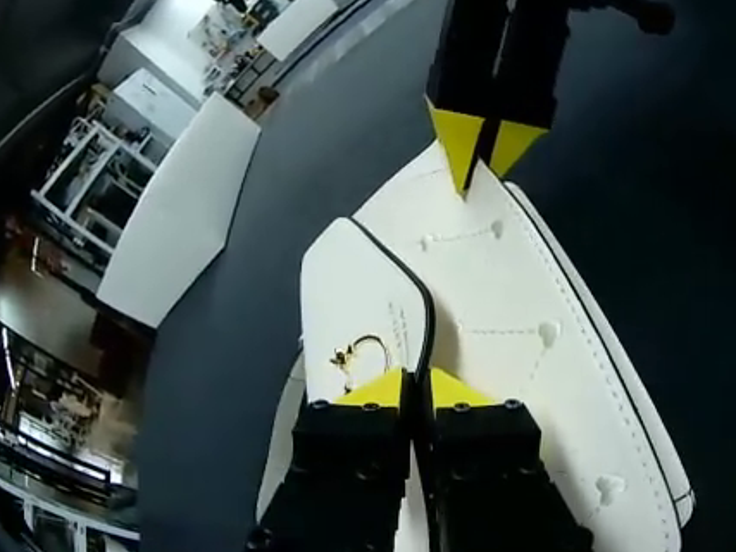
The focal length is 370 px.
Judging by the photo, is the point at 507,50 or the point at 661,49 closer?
the point at 507,50

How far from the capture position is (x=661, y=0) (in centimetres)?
15.5

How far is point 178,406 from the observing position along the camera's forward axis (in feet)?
1.342

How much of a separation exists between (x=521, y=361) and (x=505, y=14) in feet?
0.408

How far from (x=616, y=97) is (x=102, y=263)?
10.792ft

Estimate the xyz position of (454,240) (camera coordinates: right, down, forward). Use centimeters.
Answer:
(3.6, -1.5, 15.0)

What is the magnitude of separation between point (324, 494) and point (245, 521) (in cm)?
23.9

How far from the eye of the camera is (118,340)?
11.915 feet

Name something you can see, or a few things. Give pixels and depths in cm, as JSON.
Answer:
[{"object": "thin black strap", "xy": [431, 328], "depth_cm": 13.2}, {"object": "white bag", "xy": [528, 332], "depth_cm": 10.8}]

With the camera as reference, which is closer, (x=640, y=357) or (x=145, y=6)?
(x=640, y=357)

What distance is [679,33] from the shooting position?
0.453 feet

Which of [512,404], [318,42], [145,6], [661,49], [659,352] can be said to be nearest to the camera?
[512,404]

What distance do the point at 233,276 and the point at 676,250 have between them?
1.458 feet

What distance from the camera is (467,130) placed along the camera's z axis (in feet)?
0.440

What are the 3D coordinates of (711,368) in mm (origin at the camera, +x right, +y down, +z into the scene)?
(126, 40, 88)

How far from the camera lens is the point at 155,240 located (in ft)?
1.616

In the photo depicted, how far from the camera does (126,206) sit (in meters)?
3.046

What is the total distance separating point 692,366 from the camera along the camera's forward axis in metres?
0.095
